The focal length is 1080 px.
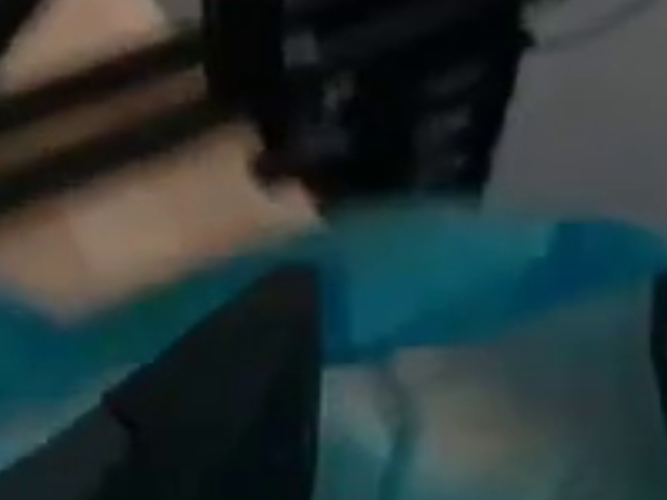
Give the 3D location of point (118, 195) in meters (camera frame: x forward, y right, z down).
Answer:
(0.582, -0.113, -0.030)

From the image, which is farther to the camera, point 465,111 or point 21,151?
point 465,111

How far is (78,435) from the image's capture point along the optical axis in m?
0.070

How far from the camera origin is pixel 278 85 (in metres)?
0.605

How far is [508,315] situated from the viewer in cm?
20.7

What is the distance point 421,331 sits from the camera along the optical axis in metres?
0.202

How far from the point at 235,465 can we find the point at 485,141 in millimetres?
689

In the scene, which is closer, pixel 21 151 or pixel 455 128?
pixel 21 151

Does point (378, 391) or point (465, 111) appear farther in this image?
point (465, 111)

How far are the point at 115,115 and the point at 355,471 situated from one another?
453mm

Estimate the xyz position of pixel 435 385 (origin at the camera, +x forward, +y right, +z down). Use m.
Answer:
(0.193, 0.018, 0.023)

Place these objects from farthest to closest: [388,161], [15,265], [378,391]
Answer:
[388,161]
[15,265]
[378,391]

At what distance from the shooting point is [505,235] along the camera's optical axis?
218 millimetres

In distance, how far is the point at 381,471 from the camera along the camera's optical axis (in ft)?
0.585

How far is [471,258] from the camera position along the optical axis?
0.702 ft

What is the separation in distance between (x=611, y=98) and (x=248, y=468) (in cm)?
173.3

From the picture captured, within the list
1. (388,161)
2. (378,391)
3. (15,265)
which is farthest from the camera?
(388,161)

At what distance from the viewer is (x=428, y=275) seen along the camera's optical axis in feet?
0.692

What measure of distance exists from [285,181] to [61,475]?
52.8cm

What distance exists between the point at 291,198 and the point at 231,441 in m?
0.515

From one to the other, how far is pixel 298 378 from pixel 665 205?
1579 mm

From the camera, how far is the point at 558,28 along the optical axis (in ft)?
6.006

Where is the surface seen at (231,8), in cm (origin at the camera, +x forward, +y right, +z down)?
(55.5, -5.2, -12.6)
